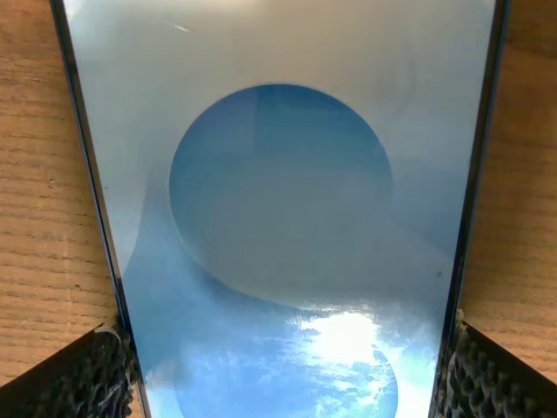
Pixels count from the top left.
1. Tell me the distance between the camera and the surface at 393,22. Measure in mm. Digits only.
64
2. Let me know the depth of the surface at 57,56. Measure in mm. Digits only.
75
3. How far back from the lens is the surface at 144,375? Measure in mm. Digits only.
96
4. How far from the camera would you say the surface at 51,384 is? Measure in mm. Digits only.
66
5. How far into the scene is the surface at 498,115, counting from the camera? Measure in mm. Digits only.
74
